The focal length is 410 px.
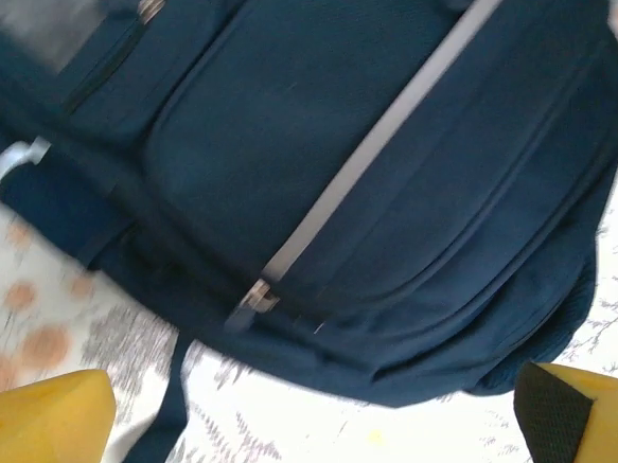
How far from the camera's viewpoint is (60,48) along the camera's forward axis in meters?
0.246

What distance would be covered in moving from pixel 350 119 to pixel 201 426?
0.209 m

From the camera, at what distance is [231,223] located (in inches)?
7.70

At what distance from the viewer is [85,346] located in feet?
0.880

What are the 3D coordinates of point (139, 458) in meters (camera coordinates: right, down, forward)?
(-0.101, 0.135, 0.243)

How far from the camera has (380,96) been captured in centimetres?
20.4

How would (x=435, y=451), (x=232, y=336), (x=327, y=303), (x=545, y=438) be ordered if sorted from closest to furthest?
(x=545, y=438)
(x=327, y=303)
(x=232, y=336)
(x=435, y=451)

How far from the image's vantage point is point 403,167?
0.628 feet

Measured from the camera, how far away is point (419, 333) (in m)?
0.201

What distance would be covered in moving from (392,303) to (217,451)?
0.530ft

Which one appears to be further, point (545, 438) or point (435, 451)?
point (435, 451)

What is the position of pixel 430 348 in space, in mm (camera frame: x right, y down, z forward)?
(62, 60, 210)

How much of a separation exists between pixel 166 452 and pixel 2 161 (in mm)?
201

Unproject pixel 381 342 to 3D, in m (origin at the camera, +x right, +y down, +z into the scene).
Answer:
(0.035, 0.054, 0.201)

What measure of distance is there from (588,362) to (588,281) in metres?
0.079

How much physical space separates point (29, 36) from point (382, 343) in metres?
0.274

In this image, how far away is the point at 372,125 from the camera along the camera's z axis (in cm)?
20.1

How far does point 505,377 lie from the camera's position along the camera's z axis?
240mm

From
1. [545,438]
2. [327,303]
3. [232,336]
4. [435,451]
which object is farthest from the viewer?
[435,451]

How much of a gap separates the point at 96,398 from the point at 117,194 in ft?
0.540

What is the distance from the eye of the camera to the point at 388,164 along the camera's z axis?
0.192 m

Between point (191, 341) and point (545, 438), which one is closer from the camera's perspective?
point (545, 438)

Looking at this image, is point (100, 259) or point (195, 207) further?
point (100, 259)
